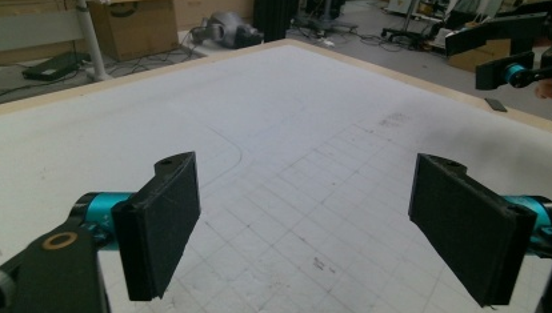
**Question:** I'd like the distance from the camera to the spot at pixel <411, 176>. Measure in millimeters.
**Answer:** 275 mm.

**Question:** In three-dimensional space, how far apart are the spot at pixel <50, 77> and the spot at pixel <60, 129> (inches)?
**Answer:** 76.0 in.

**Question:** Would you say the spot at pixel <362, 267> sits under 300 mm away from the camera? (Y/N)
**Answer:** Y.

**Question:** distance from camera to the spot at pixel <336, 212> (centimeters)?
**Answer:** 22.9 cm.

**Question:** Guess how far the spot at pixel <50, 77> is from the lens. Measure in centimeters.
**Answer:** 175.3 cm.

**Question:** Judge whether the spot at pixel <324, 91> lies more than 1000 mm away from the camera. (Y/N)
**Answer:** N.

